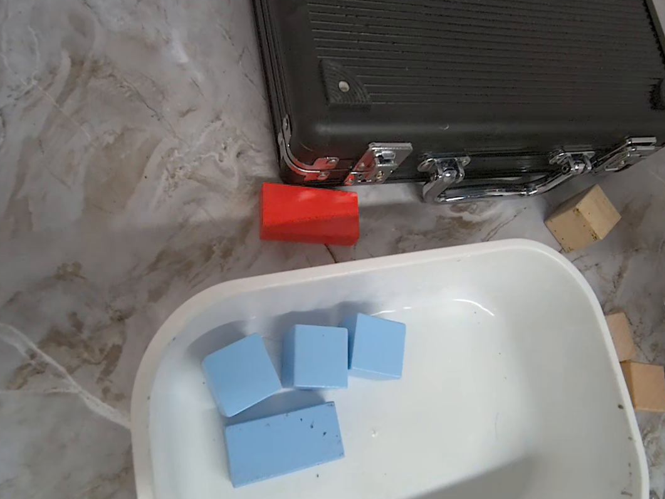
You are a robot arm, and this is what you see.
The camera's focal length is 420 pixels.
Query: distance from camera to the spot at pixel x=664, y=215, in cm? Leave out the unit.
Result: 38.7
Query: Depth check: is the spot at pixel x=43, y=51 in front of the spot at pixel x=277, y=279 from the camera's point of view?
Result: no
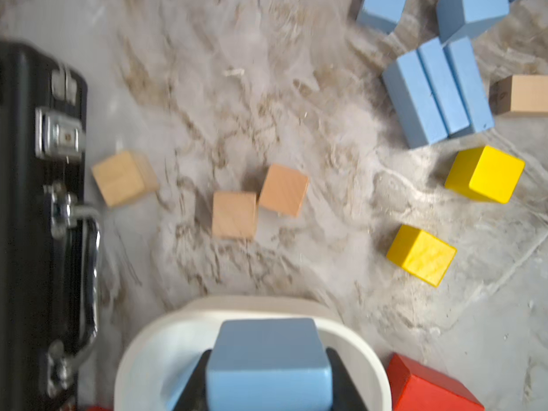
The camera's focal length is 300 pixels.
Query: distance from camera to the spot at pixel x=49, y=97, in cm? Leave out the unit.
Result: 18.6
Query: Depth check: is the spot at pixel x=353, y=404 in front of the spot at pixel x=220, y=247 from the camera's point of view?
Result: yes
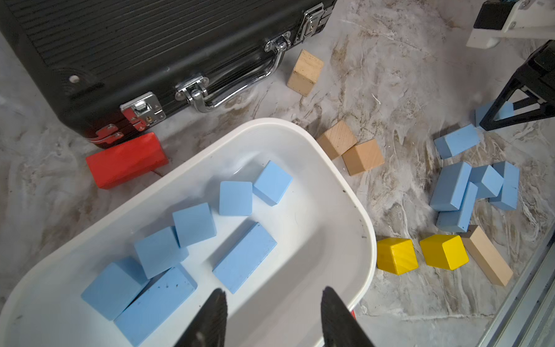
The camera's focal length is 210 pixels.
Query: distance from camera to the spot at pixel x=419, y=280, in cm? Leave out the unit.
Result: 25.6
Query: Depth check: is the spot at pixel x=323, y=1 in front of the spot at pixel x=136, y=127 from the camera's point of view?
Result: no
